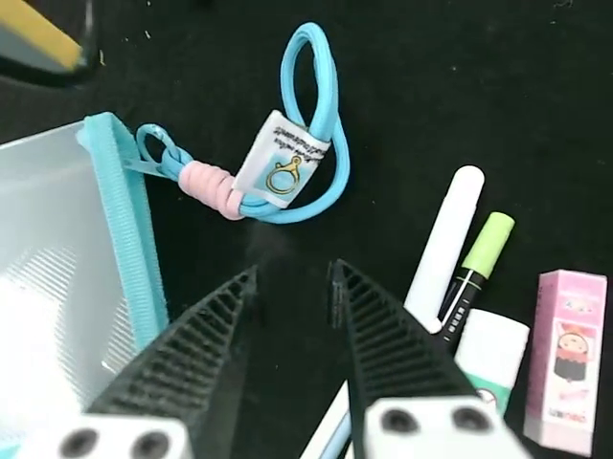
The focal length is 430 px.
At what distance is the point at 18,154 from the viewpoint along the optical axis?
0.662ft

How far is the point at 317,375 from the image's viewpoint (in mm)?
167

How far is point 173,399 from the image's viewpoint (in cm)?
8.6

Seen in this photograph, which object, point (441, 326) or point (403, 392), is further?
point (441, 326)

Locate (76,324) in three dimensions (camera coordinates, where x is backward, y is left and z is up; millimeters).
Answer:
(-181, 99, -40)

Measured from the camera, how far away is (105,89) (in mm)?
205

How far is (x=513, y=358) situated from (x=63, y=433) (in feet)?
0.445

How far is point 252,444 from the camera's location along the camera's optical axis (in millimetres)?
165

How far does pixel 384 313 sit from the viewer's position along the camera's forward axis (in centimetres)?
11.3

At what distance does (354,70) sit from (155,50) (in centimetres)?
9.6

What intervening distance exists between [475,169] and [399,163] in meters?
0.030

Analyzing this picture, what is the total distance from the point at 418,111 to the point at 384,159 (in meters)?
0.026

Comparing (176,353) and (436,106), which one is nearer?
(176,353)

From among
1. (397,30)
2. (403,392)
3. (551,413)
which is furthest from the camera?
(397,30)

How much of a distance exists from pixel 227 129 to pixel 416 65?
0.088 m

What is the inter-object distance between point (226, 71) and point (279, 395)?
0.144m

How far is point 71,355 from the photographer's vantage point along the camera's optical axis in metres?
0.178

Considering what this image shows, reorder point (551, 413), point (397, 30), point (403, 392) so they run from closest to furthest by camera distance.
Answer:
point (403, 392) → point (551, 413) → point (397, 30)

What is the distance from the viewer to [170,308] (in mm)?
181

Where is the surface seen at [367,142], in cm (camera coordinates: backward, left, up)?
(-18.6, -2.3, 3.7)

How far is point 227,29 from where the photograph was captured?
8.08 inches

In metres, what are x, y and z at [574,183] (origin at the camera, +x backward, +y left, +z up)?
(-0.172, -0.104, 0.019)

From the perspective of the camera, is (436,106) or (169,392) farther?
(436,106)
